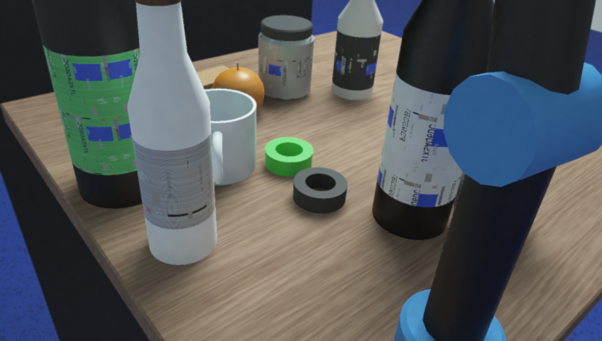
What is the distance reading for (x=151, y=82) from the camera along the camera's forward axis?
0.330 m

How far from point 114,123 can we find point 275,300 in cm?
20.8

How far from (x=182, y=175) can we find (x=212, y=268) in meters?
0.095

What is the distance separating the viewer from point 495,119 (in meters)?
0.224

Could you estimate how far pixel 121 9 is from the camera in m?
0.380

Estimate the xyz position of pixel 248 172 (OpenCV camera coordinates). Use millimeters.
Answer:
(-58, 2, 525)

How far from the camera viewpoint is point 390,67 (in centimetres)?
82.8

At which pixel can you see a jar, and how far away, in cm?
[285,57], 65.1 cm

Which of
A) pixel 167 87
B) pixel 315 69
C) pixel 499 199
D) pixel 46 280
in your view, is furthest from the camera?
pixel 46 280

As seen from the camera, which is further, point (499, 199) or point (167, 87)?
point (167, 87)

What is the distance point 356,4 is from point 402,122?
30.8 centimetres

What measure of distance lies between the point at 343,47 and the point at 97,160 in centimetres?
38.0

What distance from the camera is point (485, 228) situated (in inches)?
10.27

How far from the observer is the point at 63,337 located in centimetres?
113.0

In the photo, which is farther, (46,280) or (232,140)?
(46,280)

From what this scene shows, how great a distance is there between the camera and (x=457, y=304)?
0.969ft

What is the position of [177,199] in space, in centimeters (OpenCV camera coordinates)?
(-9.7, 2.3, 37.4)

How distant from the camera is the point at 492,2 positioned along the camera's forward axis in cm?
35.8
